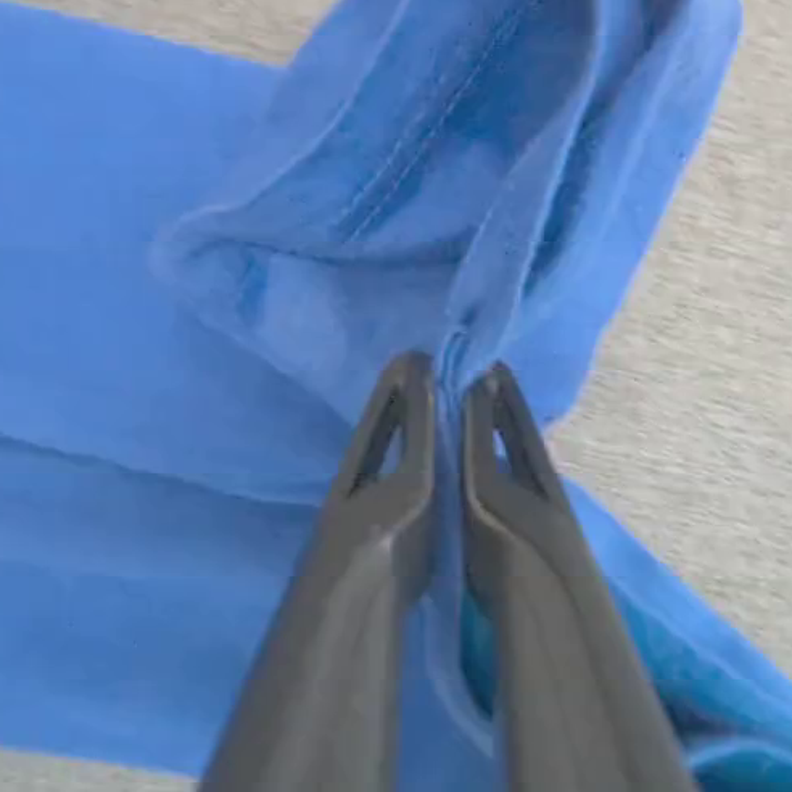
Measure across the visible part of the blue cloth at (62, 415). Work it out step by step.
Physical size ~ 15.5 cm
Edge pixels: (62, 16), (62, 752)
Size in the image = 752 - 16 = 736 px
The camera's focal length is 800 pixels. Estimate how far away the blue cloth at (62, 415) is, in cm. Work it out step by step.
Depth = focal length * physical size / size in the image = 800 * 15.5 / 736 = 16.8 cm
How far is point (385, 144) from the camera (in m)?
0.135
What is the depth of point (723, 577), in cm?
17.2
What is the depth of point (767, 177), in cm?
18.3
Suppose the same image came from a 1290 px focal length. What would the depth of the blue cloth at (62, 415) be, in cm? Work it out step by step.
Depth = focal length * physical size / size in the image = 1290 * 15.5 / 736 = 27.2 cm
